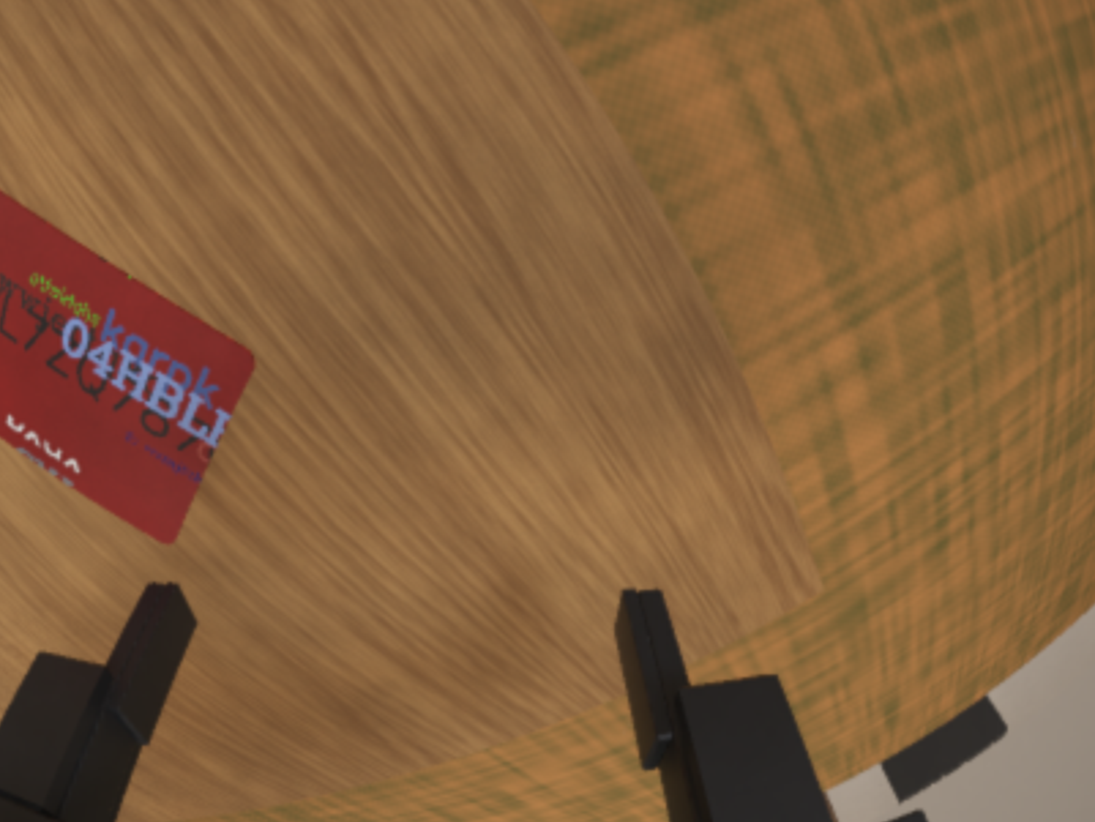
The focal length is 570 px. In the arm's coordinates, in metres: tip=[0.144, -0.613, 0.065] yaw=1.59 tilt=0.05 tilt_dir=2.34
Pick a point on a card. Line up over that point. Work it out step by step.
Card: at (66, 353)
Going straight down, the gripper lands at: (402, 511)
Error right in the image ≈ -0.064 m
Error up in the image ≈ 0.037 m
Image right, in the arm's axes = (cos(yaw), sin(yaw)) = (cos(1.59), sin(1.59)) = (-0.019, 1.000)
Image up, in the arm's axes = (-sin(yaw), cos(yaw)) = (-1.000, -0.019)
Move = error right × image right + error up × image up = -0.064 × (-0.019, 1.000) + 0.037 × (-1.000, -0.019) = (-0.036, -0.065) m
Target = tip + move = (0.144, -0.613) + (-0.036, -0.065) = (0.108, -0.678) m
Distance to move = √((-0.036)² + (-0.065)²) = 0.074 m
Lined up to begin with (within 0.02 m)? 0.074 ≥ 0.02, so no
